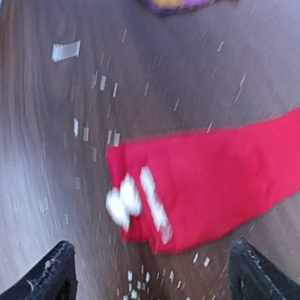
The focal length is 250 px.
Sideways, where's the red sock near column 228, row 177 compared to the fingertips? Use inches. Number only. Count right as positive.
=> 2.6
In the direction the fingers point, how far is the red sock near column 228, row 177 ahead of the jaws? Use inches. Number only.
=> 4.2
